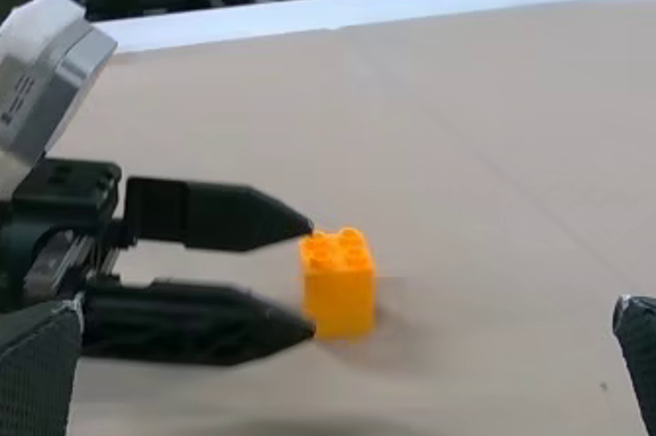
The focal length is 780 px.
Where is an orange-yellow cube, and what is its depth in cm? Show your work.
Pixel: (338, 273)
Opposite edges: (336, 233), (340, 337)
Apparent size = √((340 - 336)² + (337 - 233)²) = 104 px
Physical size ≈ 4.6 cm
Distance = focal length × physical size / apparent size = 780 × 4.6 / 104 = 34.5 cm
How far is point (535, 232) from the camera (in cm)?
41.2
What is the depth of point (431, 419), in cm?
30.1
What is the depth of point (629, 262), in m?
0.39
